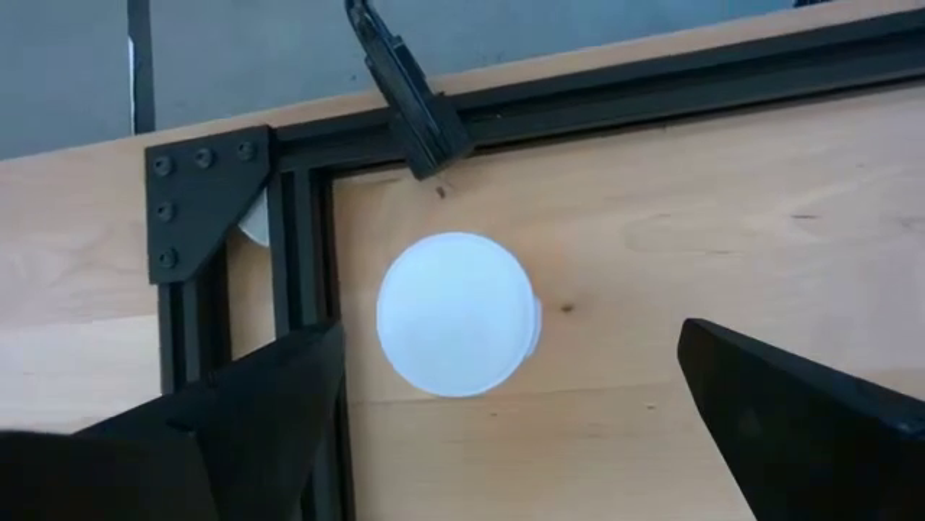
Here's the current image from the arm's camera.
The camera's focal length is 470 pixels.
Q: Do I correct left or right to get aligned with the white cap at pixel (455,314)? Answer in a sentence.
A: The white cap at pixel (455,314) is positioned to the gripper's left.
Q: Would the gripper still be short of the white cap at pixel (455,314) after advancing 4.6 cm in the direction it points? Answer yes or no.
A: No
